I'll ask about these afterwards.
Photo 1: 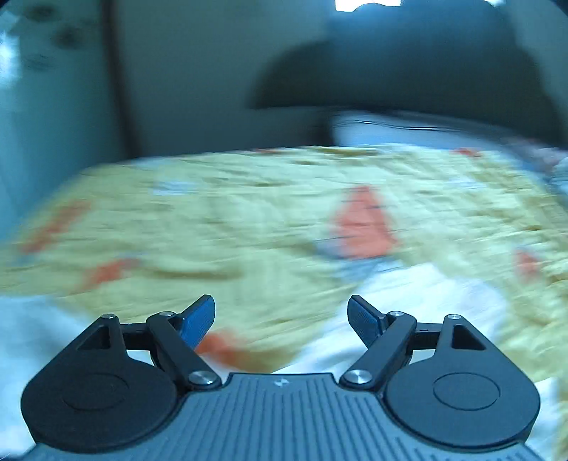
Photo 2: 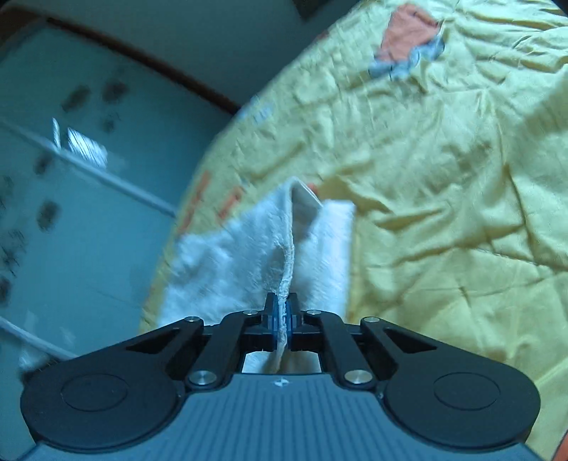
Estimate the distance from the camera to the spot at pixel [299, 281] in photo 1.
Roughly 27.4 centimetres.

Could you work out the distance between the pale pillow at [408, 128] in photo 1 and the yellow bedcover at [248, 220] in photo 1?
roughly 82.7 centimetres

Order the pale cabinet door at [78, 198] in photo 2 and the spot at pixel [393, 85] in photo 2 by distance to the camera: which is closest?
The spot at pixel [393, 85] in photo 2 sits closer.

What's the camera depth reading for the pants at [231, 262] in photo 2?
It's 21.0 centimetres away.

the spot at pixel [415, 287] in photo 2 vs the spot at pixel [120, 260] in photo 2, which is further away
It would be the spot at pixel [120, 260] in photo 2.

